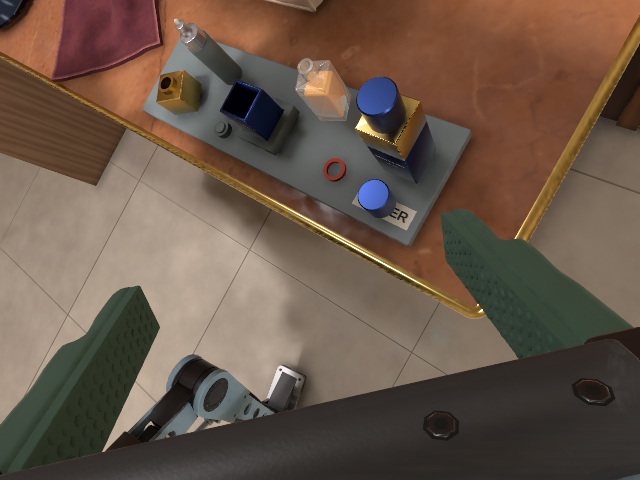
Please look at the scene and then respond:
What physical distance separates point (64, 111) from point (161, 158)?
0.354 m

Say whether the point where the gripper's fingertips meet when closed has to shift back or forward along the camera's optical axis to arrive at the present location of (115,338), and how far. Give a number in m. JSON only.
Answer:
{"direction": "back", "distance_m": 0.025}

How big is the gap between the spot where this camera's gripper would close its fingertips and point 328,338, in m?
1.065

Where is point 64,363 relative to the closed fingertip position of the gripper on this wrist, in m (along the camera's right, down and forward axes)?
(-0.061, 0.022, -0.039)

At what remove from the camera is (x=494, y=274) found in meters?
0.108

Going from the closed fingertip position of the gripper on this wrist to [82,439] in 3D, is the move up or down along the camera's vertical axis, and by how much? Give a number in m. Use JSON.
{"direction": "down", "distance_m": 0.038}

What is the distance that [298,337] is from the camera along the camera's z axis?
3.996ft

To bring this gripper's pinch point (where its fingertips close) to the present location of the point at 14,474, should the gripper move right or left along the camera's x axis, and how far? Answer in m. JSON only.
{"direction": "left", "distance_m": 0.039}

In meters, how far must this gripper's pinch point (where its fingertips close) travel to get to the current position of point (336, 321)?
1.055

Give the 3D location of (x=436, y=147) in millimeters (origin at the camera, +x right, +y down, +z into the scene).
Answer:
(99, -78, 348)

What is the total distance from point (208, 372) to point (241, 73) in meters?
0.564

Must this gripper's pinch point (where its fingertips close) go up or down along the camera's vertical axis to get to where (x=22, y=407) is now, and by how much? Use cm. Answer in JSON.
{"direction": "down", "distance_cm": 2.9}

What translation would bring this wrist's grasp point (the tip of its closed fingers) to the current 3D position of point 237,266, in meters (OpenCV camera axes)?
(-0.262, 0.075, 1.196)

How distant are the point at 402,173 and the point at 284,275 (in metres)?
0.968

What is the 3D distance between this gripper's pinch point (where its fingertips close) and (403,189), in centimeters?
22.3

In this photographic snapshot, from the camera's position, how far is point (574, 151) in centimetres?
31.9

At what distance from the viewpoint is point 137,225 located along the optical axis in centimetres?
155.7

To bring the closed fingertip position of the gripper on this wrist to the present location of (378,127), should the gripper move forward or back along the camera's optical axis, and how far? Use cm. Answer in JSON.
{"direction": "forward", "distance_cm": 11.7}

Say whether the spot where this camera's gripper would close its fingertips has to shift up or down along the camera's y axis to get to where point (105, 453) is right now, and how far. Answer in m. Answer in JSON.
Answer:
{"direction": "down", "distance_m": 0.022}

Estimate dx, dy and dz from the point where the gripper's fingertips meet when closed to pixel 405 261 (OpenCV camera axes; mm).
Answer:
(83, 7, 200)
